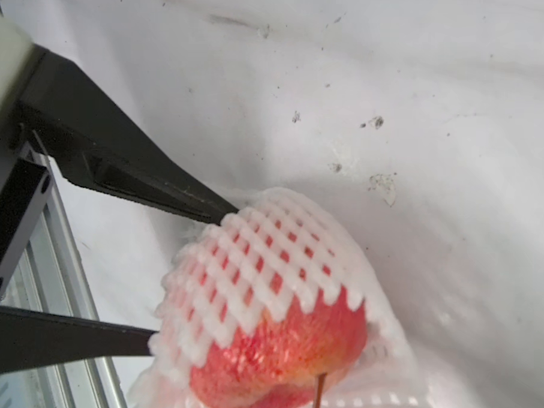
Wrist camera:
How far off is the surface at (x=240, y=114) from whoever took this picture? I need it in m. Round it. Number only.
0.20
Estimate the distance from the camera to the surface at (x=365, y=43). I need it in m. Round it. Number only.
0.16
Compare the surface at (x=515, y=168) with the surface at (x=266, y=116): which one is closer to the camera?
surface at (x=515, y=168)
